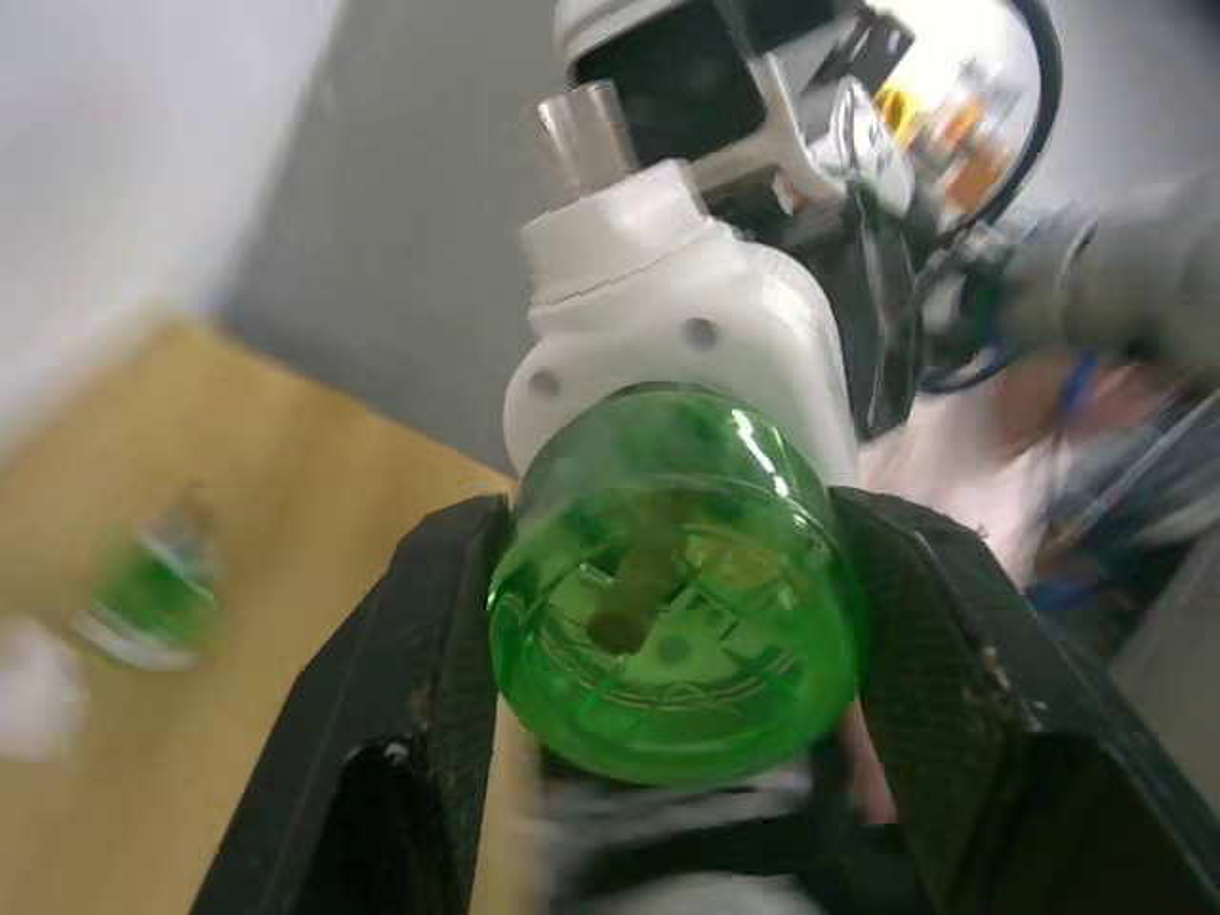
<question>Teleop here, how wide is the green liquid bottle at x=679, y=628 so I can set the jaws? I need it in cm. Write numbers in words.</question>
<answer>Four centimetres</answer>
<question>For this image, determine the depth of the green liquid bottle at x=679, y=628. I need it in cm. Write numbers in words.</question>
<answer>Eight centimetres</answer>
